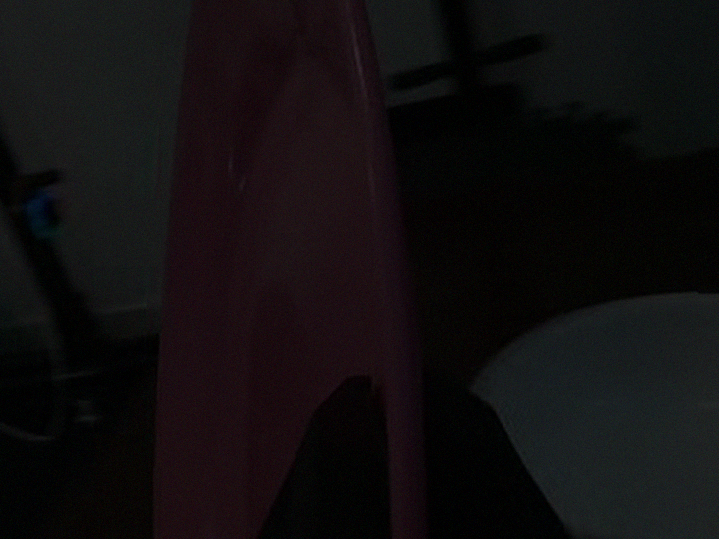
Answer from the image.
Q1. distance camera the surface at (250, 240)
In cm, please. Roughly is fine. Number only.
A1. 19

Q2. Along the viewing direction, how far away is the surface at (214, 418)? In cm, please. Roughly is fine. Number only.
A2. 21

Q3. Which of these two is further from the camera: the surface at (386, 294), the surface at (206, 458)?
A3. surface at (206, 458)

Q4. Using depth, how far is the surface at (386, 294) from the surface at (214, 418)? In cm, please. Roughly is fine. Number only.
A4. 14

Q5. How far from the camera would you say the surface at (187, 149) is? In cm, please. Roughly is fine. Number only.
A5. 21

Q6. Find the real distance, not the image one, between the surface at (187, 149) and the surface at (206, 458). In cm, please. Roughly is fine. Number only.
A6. 8

